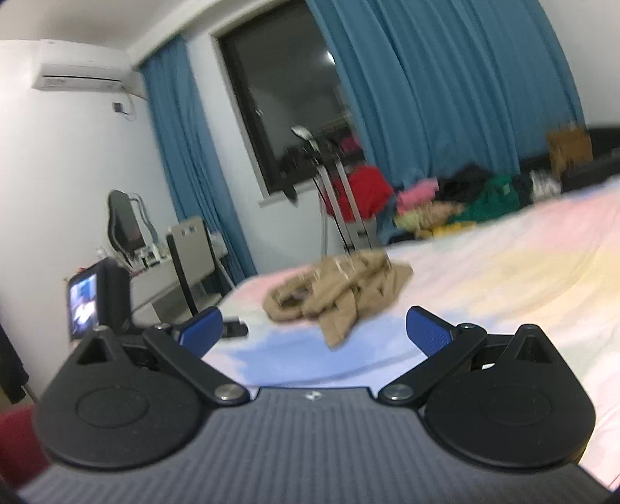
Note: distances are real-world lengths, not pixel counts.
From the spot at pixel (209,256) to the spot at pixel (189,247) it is 0.6 ft.
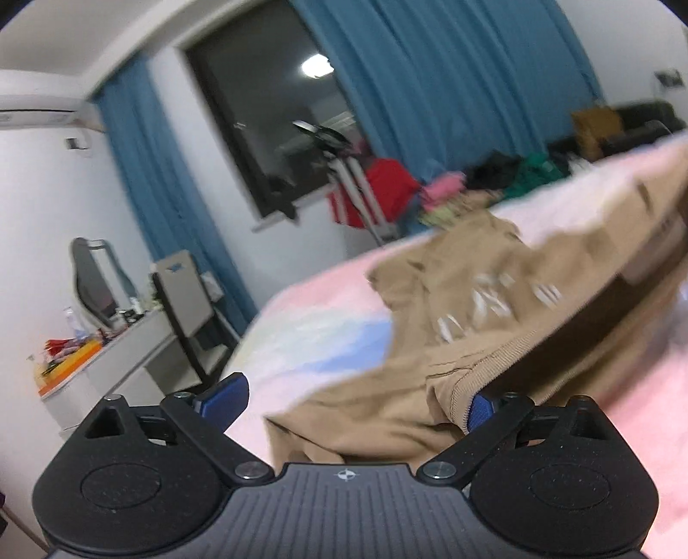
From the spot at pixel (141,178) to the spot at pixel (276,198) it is 3.0 ft.
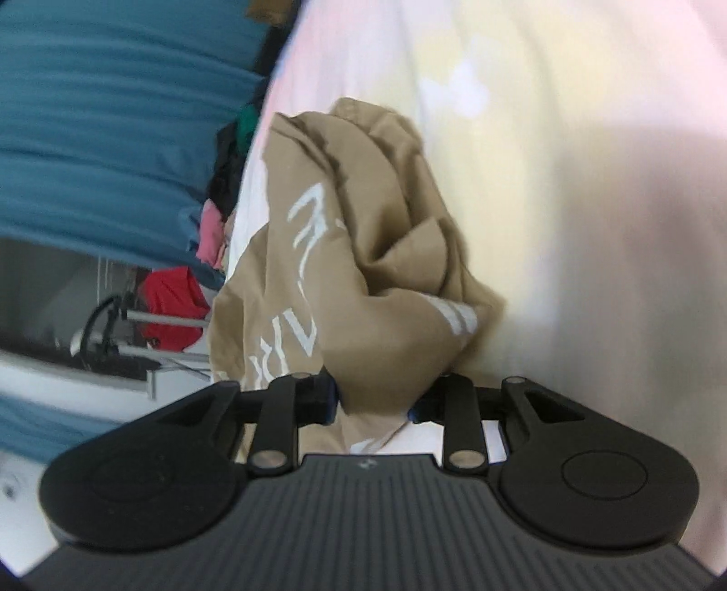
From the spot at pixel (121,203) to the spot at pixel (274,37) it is 3.2 ft.
